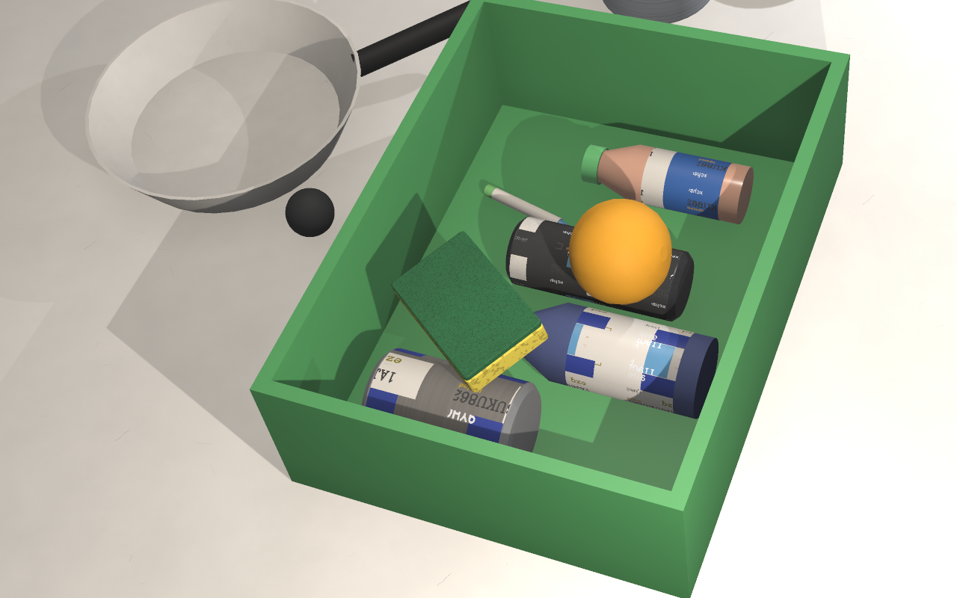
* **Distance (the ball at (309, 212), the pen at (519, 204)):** 168 millimeters
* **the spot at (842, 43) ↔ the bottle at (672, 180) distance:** 237 millimeters
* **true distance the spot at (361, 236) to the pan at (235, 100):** 314 millimeters
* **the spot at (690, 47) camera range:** 1171 millimeters
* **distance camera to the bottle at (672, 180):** 1180 millimeters
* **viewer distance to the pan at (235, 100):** 1359 millimeters
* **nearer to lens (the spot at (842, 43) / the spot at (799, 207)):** the spot at (799, 207)
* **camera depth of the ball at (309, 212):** 1225 millimeters
